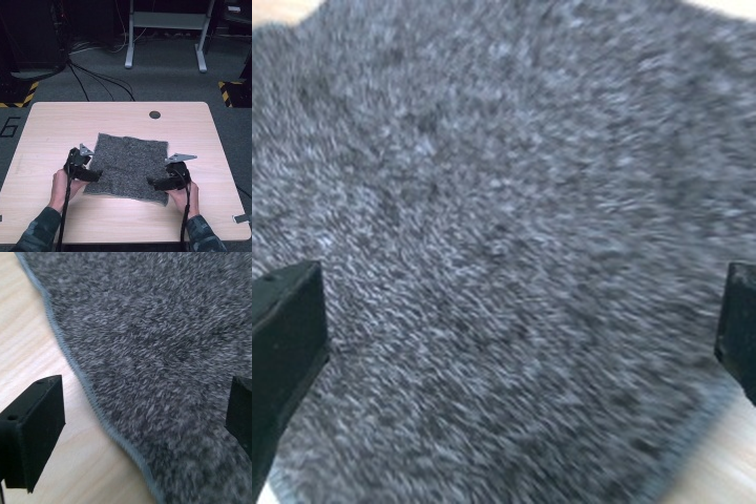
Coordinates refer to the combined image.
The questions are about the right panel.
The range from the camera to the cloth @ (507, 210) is 16.9 cm.
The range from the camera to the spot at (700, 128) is 17.7 cm.
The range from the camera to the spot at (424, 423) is 13.5 cm.
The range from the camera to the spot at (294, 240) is 17.4 cm.
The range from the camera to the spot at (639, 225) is 15.9 cm.
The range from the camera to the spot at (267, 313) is 7.1 cm.
